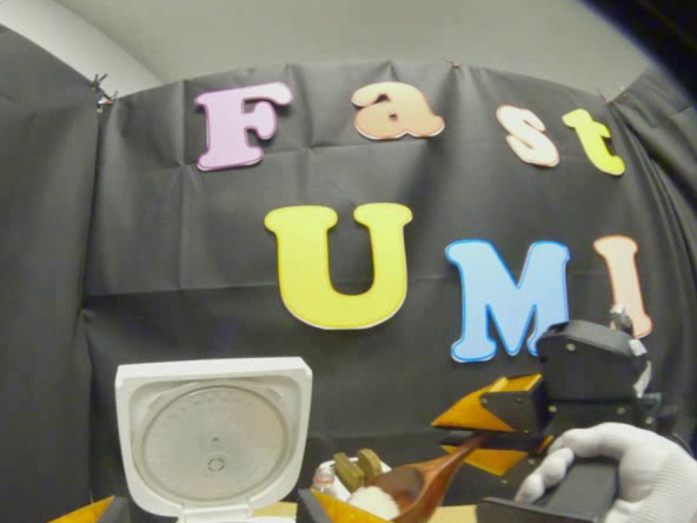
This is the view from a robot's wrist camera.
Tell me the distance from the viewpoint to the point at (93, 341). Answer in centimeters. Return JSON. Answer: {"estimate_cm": 82.5}
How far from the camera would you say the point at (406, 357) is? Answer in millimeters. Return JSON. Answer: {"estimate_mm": 886}
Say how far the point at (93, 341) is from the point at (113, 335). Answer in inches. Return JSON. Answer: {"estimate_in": 2.8}
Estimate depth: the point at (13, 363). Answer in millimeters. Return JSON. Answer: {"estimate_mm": 550}
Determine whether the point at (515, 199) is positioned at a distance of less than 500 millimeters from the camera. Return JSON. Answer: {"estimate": false}
